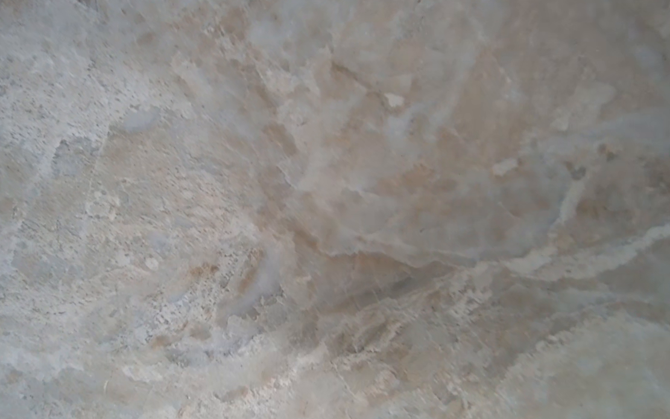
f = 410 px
does the point at (102, 122) sit further than 13 in away from the lens no
does the point at (365, 171) sit further than 10 in away from the lens no
does the point at (582, 49) sit further than 20 in away from the lens no
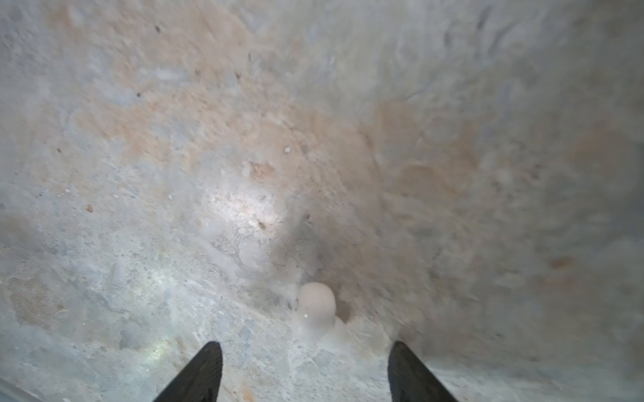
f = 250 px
does the white earbud located at (316, 301) sit further than 2 in away from the lens yes
does the point at (295, 192) sit further than 8 in away from the lens no
does the point at (123, 346) sit further than 9 in away from the lens no
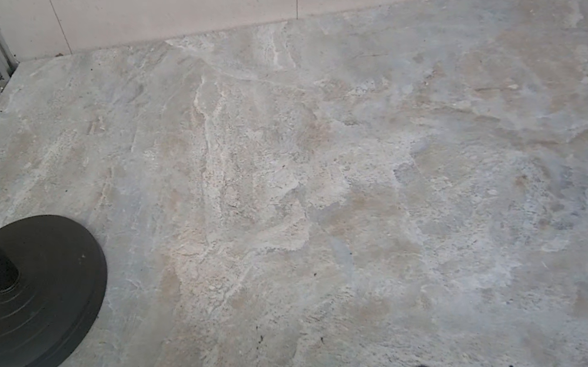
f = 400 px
does the point at (213, 299) sit further than 20 in away from the lens no
does the point at (228, 347) sit further than 20 in away from the lens no
does the point at (548, 14) sit further than 7 in away from the lens yes
